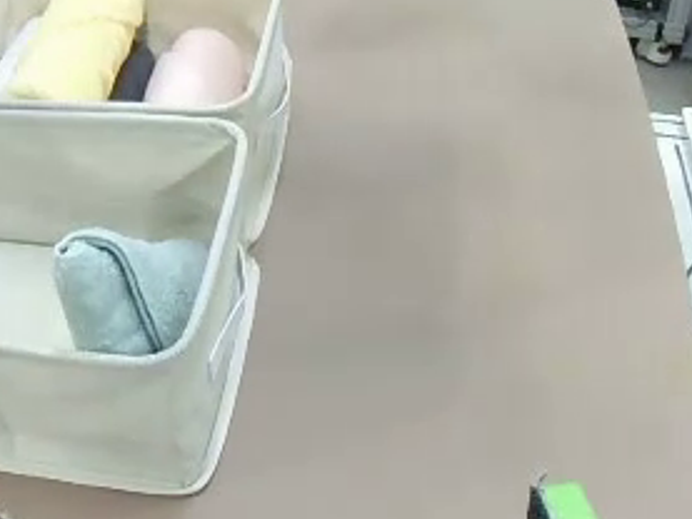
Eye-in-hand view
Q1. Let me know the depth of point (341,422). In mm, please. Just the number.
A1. 614

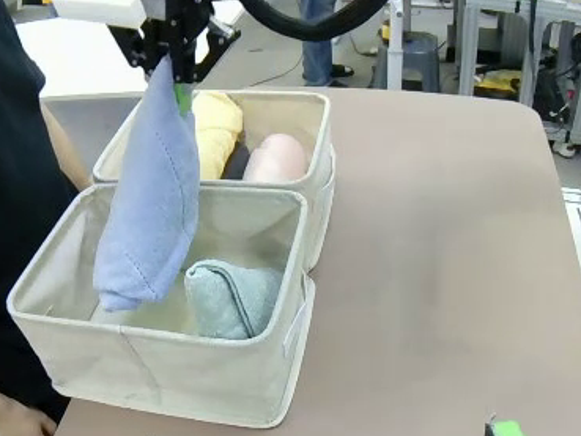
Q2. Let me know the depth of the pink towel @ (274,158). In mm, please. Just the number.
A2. 787

